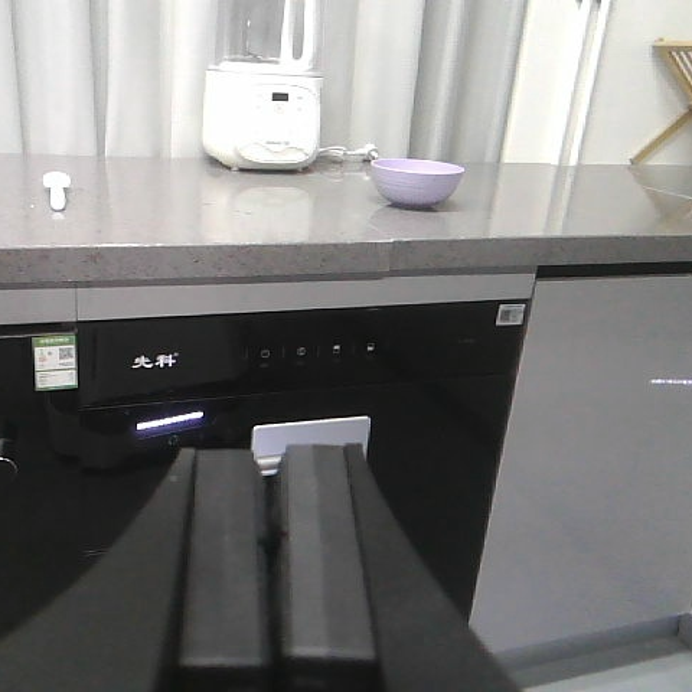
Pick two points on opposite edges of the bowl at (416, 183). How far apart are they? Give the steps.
Physical span ≈ 12.0 cm
Edge pixels: (374, 183), (459, 183)
Span in the image = 459 - 374 = 85 px
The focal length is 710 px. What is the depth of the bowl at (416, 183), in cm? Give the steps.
Depth = focal length × physical span / span in the image = 710 × 12.0 / 85 = 100.2 cm
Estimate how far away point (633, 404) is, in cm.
109.0
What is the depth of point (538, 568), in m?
1.167
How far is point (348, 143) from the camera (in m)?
1.502
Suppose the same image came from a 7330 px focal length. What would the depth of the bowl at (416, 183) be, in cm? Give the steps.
Depth = focal length × physical span / span in the image = 7330 × 12.0 / 85 = 1034.8 cm
